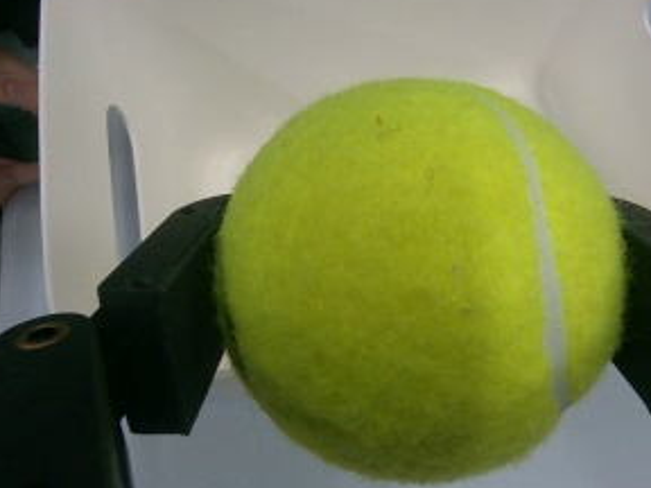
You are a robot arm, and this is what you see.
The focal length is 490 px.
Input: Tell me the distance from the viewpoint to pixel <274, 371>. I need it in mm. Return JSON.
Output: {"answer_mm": 68}
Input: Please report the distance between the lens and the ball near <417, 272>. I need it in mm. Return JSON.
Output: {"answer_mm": 59}
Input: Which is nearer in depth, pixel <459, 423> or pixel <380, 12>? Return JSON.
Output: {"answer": "pixel <459, 423>"}
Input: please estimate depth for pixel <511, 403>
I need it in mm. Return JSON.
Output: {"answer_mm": 61}
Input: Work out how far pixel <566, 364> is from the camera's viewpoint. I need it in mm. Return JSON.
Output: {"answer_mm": 63}
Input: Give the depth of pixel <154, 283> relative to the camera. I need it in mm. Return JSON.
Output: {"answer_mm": 68}
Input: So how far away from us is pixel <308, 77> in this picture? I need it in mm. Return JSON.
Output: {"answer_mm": 289}
